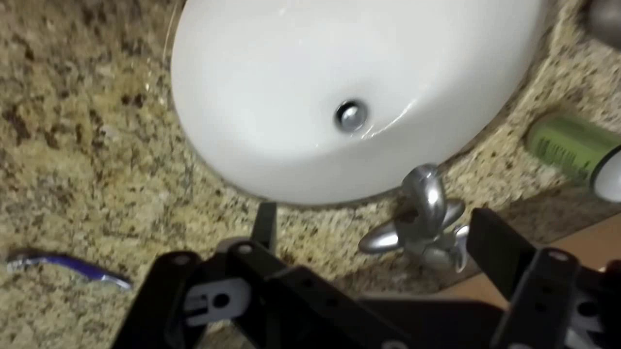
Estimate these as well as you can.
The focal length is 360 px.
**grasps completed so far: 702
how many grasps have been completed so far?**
702 grasps have been completed so far.

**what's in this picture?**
a bathroom counter seen from above, with a white oval sink, a shiny faucet, a purple and white toothbrush-like item on the left, a green container on the right, and black gripper parts at the bottom edge.

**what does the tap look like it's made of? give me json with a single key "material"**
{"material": "metal"}

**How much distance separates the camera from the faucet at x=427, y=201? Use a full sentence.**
The distance between the lens and the faucet at x=427, y=201 is 0.408 m.

